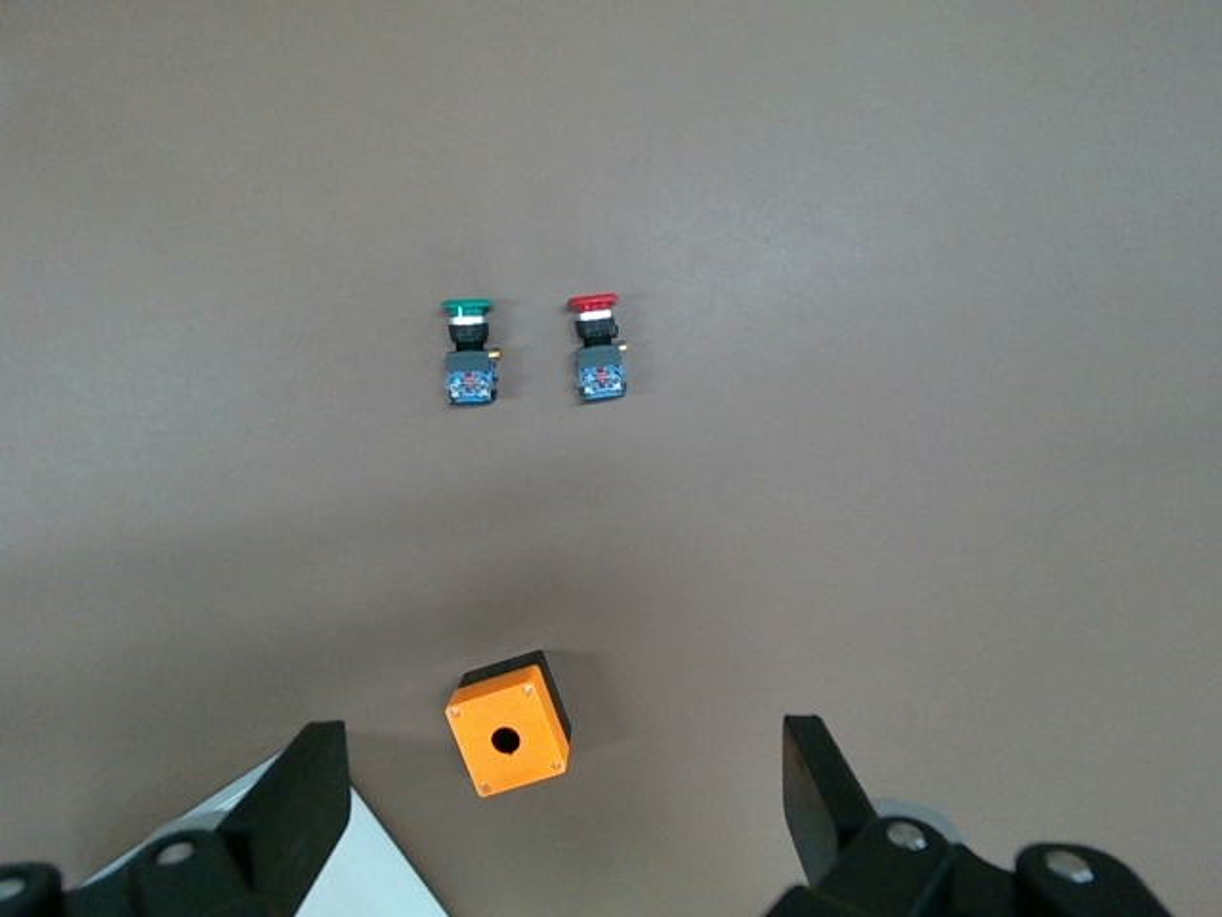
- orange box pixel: (508, 723)
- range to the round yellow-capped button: Can't see any round yellow-capped button
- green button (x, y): (466, 354)
